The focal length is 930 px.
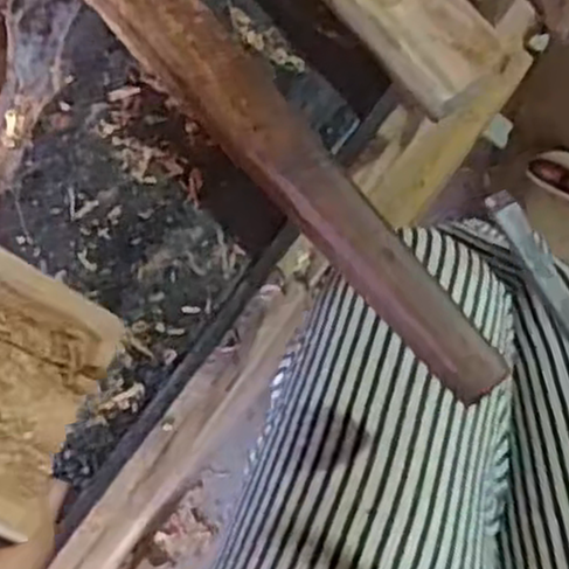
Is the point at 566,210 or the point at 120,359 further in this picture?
the point at 566,210

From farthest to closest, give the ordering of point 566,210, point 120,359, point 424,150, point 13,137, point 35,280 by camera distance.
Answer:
point 566,210 > point 424,150 > point 13,137 > point 120,359 > point 35,280

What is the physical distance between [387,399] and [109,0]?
0.264 metres

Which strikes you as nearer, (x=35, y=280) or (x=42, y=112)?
(x=35, y=280)

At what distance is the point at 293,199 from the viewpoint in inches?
17.78

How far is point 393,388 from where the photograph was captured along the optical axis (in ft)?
1.761

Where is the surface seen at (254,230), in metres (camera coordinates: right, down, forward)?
(-0.016, -0.028, 0.481)

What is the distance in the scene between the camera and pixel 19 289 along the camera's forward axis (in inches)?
15.02

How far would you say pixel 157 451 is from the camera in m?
0.524

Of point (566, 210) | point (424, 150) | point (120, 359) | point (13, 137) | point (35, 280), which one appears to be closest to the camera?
point (35, 280)

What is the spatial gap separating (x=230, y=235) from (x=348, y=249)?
68 mm

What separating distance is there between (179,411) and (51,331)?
0.493ft

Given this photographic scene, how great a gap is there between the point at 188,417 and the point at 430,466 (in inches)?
5.38

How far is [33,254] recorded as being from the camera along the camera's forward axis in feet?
1.567

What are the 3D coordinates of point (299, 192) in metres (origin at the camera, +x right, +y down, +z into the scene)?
(0.007, -0.045, 0.451)

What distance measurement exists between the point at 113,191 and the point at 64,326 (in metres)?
0.116

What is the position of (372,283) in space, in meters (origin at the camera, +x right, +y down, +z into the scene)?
(0.041, -0.001, 0.447)

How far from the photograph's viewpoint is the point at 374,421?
527mm

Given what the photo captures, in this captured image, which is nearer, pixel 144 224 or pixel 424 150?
pixel 144 224

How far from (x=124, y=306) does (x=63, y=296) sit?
0.282ft

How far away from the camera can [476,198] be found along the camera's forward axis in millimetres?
1203

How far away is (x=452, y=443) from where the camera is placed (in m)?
0.547

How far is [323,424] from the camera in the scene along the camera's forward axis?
21.00 inches
